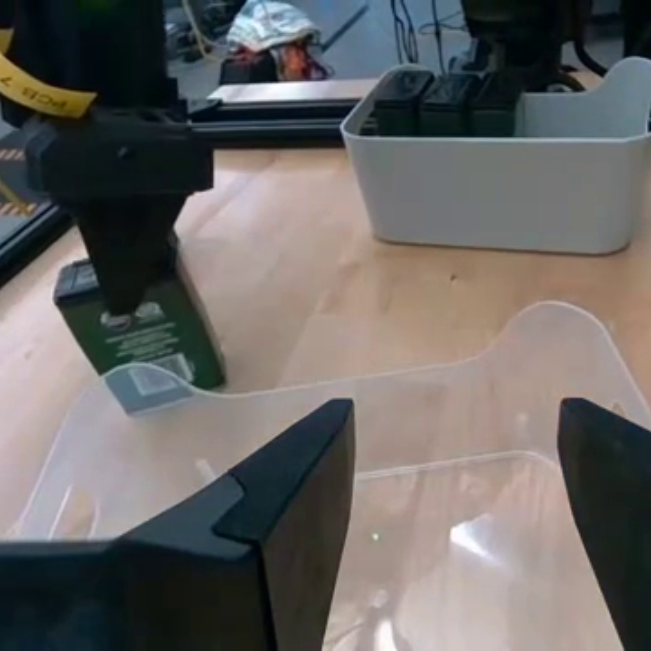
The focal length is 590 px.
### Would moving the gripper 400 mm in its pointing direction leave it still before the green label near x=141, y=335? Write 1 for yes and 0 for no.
0

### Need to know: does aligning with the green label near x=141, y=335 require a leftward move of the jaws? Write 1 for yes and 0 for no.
1

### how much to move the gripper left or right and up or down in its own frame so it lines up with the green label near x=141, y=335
137 mm to the left / 45 mm down

